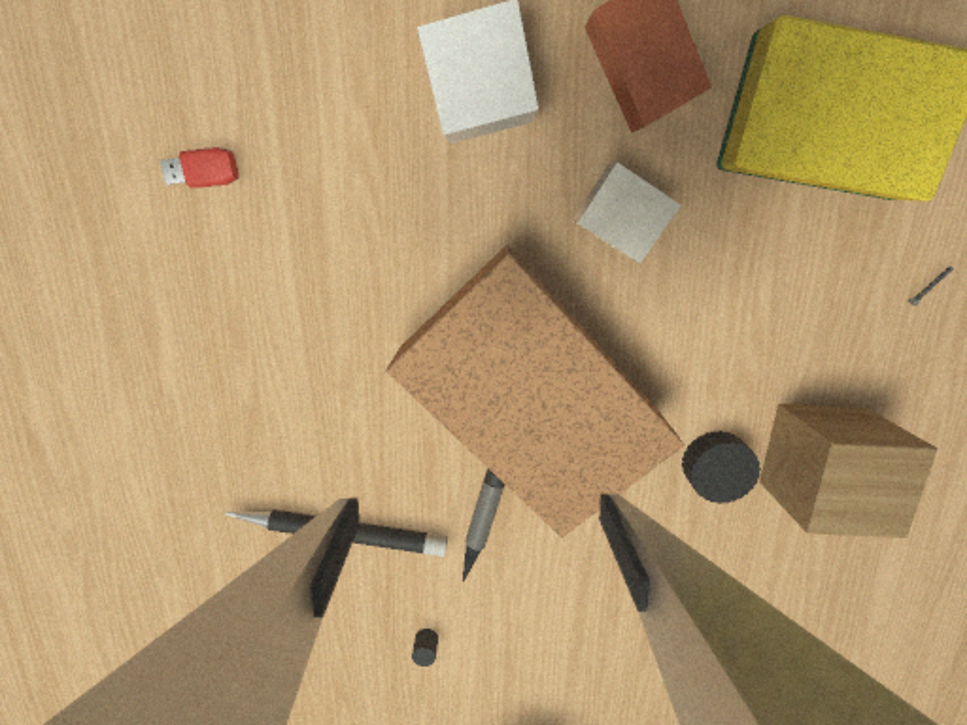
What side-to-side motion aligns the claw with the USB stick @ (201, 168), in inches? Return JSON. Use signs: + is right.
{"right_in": -5.5}

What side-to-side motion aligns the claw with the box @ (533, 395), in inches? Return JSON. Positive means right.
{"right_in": 1.1}

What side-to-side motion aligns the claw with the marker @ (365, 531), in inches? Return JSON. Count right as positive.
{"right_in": -2.8}

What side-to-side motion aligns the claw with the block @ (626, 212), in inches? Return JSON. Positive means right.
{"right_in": 2.9}

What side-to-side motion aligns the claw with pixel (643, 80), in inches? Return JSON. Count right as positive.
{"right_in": 3.0}

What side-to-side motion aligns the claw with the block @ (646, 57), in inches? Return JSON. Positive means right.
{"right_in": 3.0}

